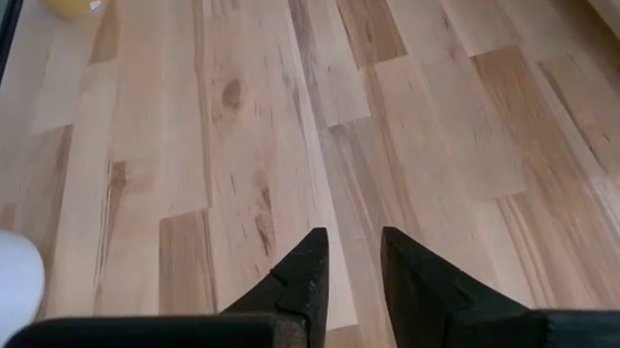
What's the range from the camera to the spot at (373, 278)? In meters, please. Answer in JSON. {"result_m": 0.223}
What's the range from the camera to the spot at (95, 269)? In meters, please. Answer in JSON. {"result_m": 0.268}
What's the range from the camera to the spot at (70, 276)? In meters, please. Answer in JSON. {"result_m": 0.269}
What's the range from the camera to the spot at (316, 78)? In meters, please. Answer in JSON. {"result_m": 0.304}
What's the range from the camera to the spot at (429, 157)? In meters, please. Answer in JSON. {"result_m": 0.251}
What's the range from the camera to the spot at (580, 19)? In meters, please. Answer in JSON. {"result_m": 0.275}
